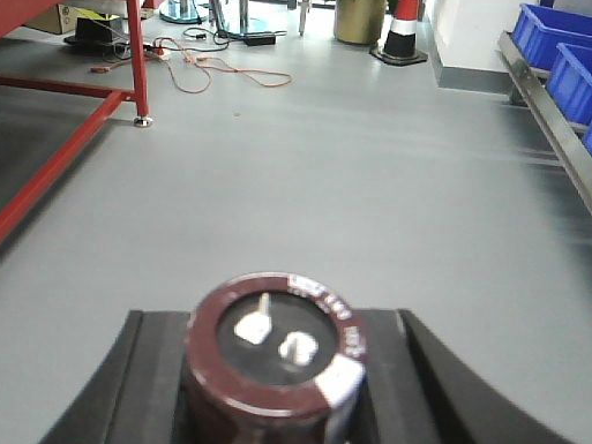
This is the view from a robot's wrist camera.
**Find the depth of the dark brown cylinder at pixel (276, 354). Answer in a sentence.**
That's 0.09 m.

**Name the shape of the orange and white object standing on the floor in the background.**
A cone

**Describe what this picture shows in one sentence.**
A dark brown round object with two pale pieces on top sits between grey gripper fingers above a smooth grey floor, with a red frame, an orange cable, a traffic cone and blue crates in the background.

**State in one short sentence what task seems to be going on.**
A gripper seems to be holding or picking up a dark brown cylindrical object.

